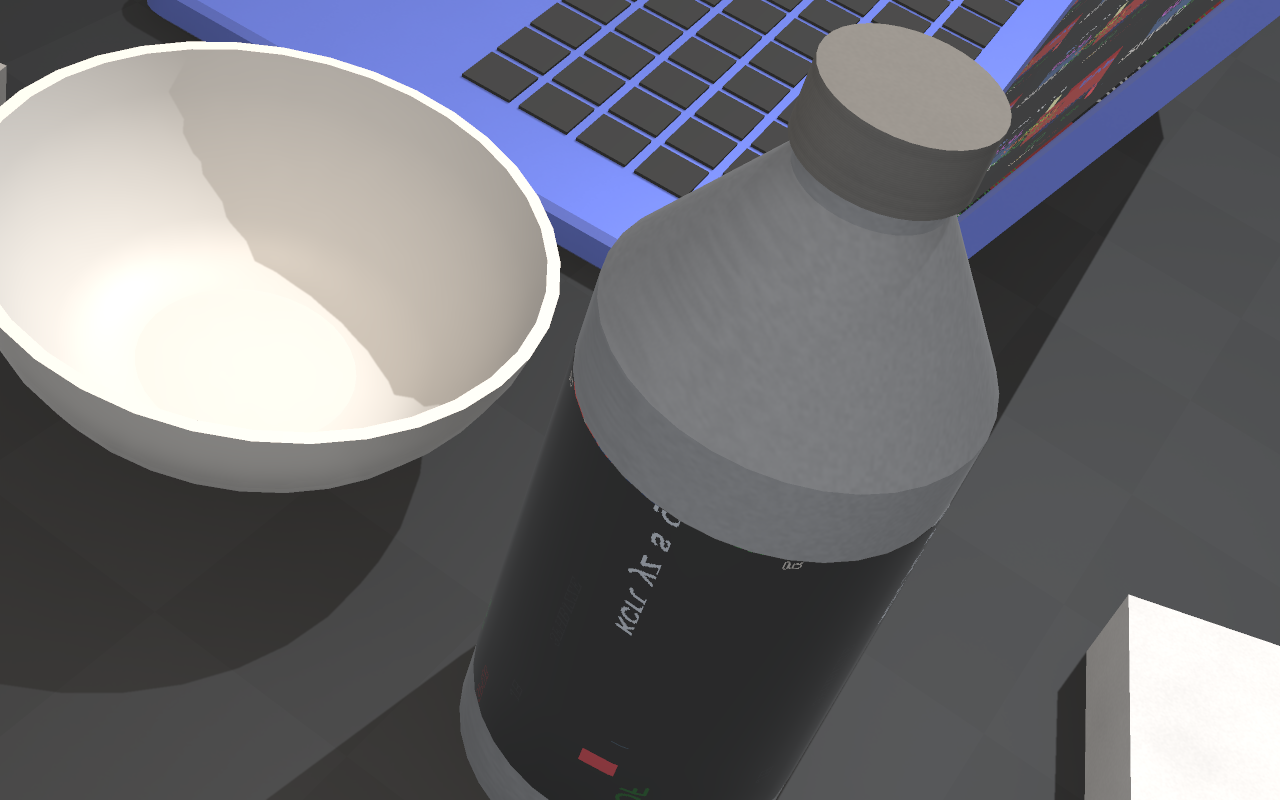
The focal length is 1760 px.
Tell me which of the bowl @ (262,263) and the bottle @ (748,447) is more distant from the lens. Reply in plain English.
The bowl is deeper.
Please report the distance between the lens and the point at (608,226). Report lengths in meters. Reply in plain English.
That's 0.464 m.
Is the point at (417,321) farther from the camera than the point at (756,345)? True or false?
true
Say how far the bottle @ (748,447) is from the bowl @ (262,263). Report lengths in meters. Reply in plain English.
~0.203 m
Based on this photo, what's the distance between the point at (608,226) and the point at (756,345) (meters)? Reply in plain English.
Close to 0.208 m.
What's the distance from my viewpoint to the point at (462,694) (meters)? Reply in plain English.
Around 0.361 m.
How far from the camera would you say the point at (1011,70) is (meters)? Reply in plain English.
Depth: 0.577 m.
Estimate the distance between the camera and the point at (911,494). Report lengths in meters. Reply in plain English.
It's 0.271 m away.
